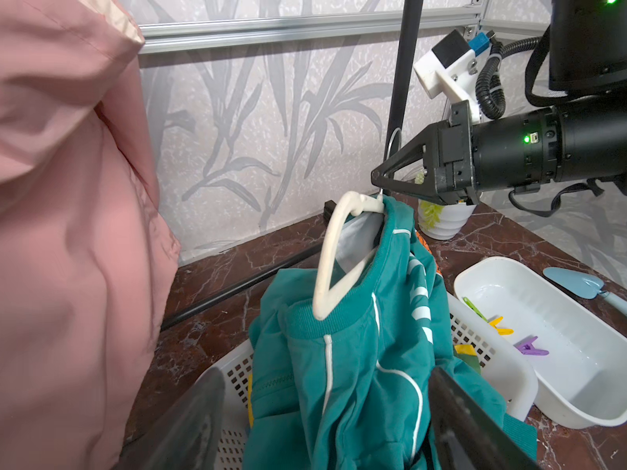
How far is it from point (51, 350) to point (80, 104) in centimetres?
18.6

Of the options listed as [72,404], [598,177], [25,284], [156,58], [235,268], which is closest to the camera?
[598,177]

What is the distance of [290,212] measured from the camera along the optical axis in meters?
0.706

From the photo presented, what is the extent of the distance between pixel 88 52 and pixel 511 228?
2.595 ft

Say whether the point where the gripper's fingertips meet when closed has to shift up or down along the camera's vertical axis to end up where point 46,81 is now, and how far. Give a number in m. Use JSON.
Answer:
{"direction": "up", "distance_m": 0.128}

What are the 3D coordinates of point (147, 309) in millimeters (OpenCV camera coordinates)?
(-202, 85, 336)

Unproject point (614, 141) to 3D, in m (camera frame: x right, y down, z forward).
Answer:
(0.204, -0.060, 0.166)

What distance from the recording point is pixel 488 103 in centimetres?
21.3

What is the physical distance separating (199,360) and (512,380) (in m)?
0.451

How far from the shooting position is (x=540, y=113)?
0.631 ft

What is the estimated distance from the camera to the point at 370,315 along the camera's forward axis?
0.208 meters

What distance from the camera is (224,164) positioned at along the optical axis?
1.841 feet

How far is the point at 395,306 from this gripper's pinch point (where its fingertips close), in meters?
0.154

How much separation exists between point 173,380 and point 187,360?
31 mm

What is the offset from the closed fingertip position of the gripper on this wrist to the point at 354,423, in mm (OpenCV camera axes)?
(24, 76, 92)

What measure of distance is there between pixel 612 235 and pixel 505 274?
283mm

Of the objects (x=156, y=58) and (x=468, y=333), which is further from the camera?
(x=156, y=58)

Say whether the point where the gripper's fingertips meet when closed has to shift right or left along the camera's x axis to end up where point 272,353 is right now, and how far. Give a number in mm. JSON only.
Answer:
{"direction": "left", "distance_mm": 47}

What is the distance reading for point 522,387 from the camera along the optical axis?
0.969ft

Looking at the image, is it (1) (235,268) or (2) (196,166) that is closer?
(2) (196,166)

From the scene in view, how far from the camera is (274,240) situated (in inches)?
25.27

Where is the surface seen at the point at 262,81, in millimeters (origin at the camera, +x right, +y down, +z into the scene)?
(-95, -274, 508)

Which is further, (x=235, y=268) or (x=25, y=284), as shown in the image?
(x=235, y=268)

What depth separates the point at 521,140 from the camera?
194mm

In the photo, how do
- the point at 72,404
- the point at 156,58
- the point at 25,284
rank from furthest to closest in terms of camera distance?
the point at 156,58 → the point at 25,284 → the point at 72,404

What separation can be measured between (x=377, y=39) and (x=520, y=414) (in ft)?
2.144

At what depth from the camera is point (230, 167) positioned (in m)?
0.571
